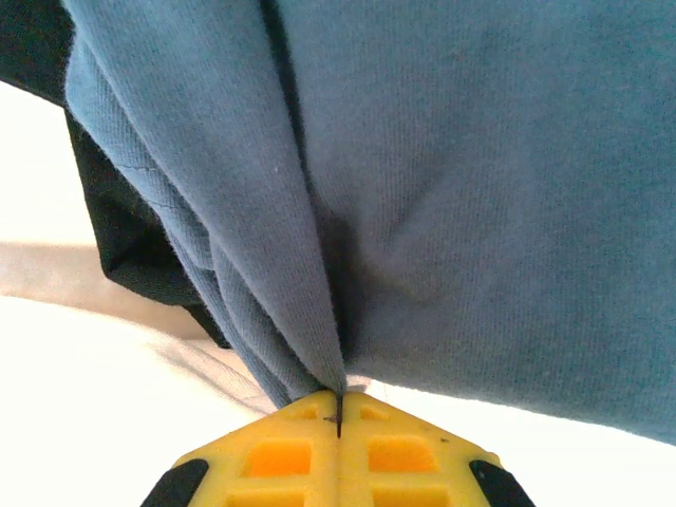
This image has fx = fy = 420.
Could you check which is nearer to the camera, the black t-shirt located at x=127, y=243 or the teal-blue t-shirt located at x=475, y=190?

Pretty sure it's the teal-blue t-shirt.

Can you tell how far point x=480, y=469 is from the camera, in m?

About 0.061 meters.

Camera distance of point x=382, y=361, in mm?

Around 98 millimeters.

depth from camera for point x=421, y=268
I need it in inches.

Its depth is about 3.4 inches.

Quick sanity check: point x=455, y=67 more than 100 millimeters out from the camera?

nope

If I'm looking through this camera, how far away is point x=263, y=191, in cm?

Depth: 7.8 centimeters.

